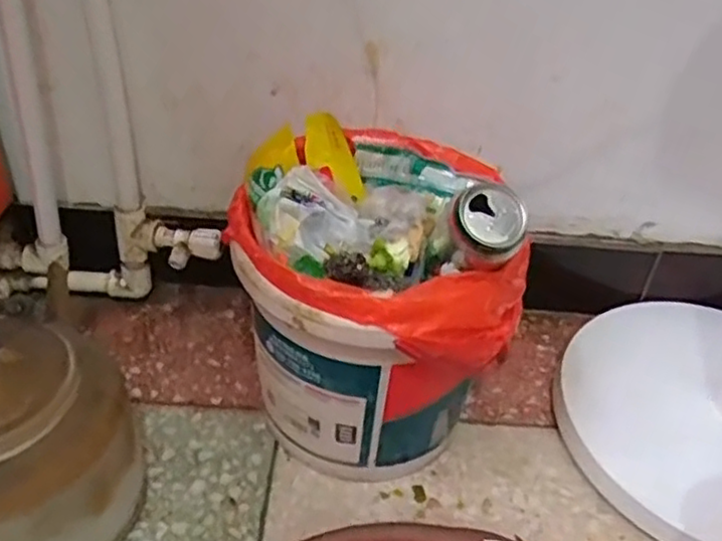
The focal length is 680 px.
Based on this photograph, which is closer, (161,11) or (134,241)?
(161,11)

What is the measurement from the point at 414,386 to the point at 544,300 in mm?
485

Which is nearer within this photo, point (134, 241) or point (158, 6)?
point (158, 6)

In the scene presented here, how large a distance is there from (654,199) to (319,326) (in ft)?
1.93

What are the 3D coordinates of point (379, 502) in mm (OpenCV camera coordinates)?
(19, 232, 685)

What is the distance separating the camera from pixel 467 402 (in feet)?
2.60

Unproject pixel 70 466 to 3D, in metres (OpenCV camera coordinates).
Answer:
(-0.234, 0.158, 0.552)

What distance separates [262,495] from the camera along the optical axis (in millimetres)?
681

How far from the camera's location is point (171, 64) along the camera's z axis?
2.421ft

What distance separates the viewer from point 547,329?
90.1cm

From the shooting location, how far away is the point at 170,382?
788 mm

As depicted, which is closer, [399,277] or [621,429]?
[399,277]

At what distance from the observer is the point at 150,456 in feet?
2.31

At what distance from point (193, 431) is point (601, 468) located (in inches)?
16.77

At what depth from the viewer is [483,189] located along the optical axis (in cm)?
53.5

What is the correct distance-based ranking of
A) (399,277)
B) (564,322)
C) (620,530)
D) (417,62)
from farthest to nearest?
(564,322)
(417,62)
(620,530)
(399,277)

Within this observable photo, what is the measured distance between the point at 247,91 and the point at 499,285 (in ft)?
1.22

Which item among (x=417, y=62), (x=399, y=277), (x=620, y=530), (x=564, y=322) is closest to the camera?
(x=399, y=277)

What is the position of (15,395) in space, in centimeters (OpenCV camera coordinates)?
(-28.0, 10.2, 55.5)

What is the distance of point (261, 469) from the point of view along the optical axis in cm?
70.5

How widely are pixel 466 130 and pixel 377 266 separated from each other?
284 mm

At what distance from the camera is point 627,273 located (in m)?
0.91

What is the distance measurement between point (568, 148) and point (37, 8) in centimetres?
60.8
